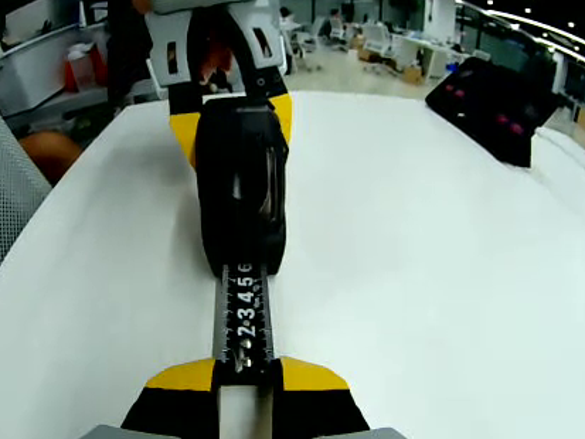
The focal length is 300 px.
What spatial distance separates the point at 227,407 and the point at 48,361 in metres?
0.096

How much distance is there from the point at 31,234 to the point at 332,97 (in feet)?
1.411

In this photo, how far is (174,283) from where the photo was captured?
15.5 cm

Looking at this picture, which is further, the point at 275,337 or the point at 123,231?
the point at 123,231

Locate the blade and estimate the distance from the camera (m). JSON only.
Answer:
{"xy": [245, 325], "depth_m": 0.128}

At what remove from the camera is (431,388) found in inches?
4.71

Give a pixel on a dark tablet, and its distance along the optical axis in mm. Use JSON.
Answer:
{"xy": [492, 104], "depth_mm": 365}

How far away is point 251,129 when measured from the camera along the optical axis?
0.449ft

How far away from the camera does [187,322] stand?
138mm

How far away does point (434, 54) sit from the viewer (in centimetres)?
308.6

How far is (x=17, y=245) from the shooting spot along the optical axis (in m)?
0.156

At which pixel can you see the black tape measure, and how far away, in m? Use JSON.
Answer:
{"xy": [241, 190], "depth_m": 0.140}

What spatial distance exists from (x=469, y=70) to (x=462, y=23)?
207.48 inches

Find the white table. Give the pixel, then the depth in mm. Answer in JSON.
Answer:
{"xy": [442, 319], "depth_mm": 151}

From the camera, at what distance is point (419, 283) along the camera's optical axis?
17.1 cm

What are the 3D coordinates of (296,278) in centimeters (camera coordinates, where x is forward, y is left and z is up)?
(16.8, -0.3, -3.3)

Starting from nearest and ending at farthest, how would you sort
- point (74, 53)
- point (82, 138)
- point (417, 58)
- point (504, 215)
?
point (504, 215) < point (74, 53) < point (82, 138) < point (417, 58)

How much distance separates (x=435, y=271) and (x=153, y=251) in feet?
0.591

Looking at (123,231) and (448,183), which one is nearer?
(123,231)

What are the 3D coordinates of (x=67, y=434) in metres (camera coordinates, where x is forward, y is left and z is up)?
(0.079, 0.094, -0.099)

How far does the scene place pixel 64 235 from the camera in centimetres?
17.0
